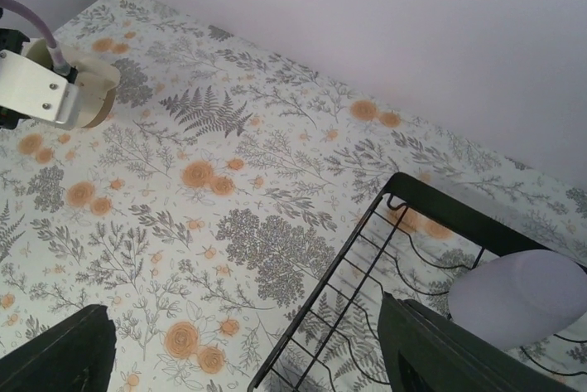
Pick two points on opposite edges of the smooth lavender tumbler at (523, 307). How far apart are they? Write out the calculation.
Physical size ≈ 7.3 cm
Edges: (504, 255), (536, 341)
Size in pixels = √((536 - 504)² + (341 - 255)²) = 92 px
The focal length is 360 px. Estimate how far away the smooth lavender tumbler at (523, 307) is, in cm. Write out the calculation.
Depth = focal length · physical size / size in pixels = 360 · 7.3 / 92 = 28.6 cm
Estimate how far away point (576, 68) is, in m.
0.352
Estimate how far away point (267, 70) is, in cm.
59.4
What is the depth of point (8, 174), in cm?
54.3
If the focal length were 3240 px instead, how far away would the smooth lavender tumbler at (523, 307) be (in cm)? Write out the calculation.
Depth = focal length · physical size / size in pixels = 3240 · 7.3 / 92 = 257.1 cm
